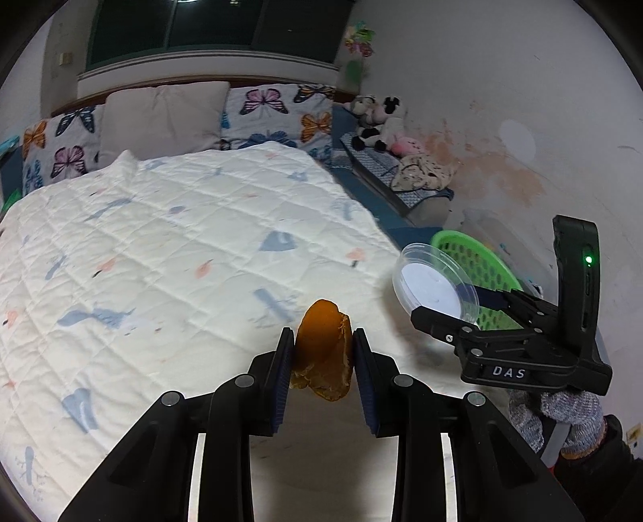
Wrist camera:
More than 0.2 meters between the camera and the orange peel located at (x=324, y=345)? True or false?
false

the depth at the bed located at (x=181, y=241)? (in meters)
0.254 meters

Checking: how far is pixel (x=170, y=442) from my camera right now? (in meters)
0.044 meters

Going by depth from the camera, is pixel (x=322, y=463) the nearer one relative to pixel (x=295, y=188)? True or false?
true

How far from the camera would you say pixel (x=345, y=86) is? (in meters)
1.477 meters

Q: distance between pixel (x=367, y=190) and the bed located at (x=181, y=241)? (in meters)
1.079 meters

